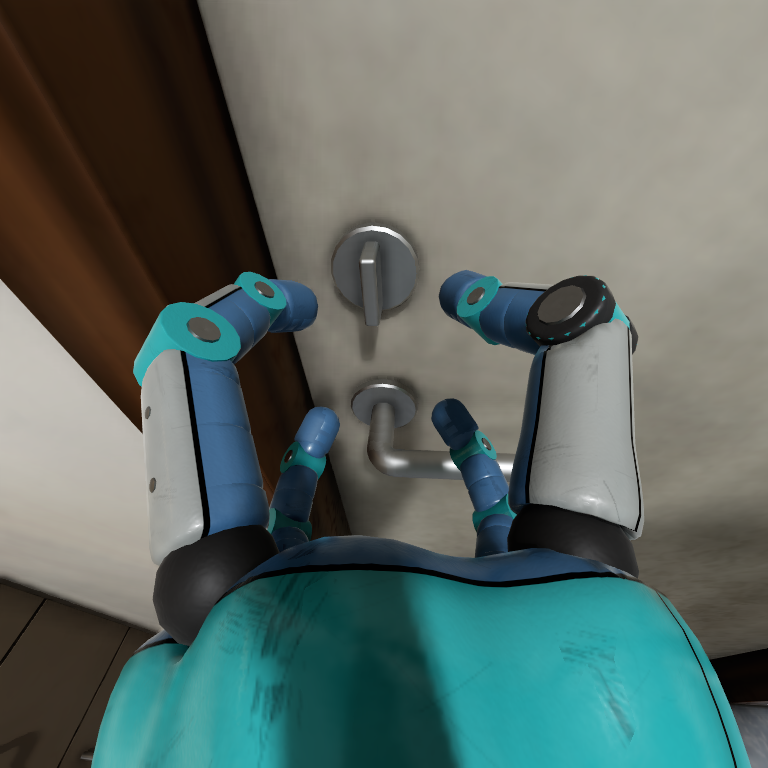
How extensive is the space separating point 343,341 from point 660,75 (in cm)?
18.4

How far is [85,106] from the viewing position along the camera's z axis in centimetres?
8.3

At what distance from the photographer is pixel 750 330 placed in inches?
7.53

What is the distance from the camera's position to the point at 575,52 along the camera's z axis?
0.119 m

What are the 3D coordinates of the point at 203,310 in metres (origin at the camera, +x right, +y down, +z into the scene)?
(-0.036, -0.015, 0.066)

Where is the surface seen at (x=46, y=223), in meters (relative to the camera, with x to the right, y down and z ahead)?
(-0.097, -0.046, 0.094)

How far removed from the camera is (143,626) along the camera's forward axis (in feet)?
2.463

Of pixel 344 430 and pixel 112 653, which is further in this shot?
pixel 112 653

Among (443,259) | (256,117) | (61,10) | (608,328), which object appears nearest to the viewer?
(608,328)

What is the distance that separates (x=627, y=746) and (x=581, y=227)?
0.186 m

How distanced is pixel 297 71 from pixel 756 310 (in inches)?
10.24

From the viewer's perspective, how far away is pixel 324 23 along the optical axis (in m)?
0.119

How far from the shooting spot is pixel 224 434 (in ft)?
0.171

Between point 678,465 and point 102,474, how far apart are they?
0.459 metres

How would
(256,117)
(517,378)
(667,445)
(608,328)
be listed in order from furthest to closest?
(667,445) > (517,378) > (256,117) > (608,328)

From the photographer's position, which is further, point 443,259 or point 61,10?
point 443,259

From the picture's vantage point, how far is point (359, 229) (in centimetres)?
16.1

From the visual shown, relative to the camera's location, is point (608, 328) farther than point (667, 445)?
No

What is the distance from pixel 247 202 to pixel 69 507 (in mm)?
301

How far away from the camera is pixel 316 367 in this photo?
0.781 ft

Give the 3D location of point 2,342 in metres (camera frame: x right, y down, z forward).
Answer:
(-0.170, -0.019, 0.146)

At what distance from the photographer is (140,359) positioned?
2.43 inches

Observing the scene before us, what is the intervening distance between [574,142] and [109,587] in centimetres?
72.3
